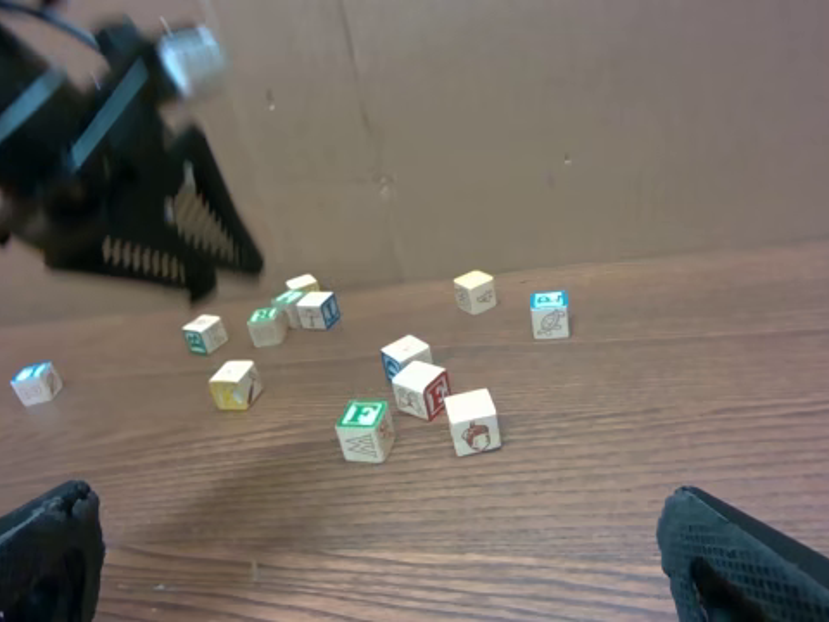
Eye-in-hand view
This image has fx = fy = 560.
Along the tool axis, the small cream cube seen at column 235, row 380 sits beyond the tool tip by 33.1 cm.
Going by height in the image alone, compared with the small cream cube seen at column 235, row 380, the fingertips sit lower.
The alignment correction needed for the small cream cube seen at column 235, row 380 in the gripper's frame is 13.5 cm to the left and 18.0 cm down.
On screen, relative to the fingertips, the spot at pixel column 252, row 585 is lower.
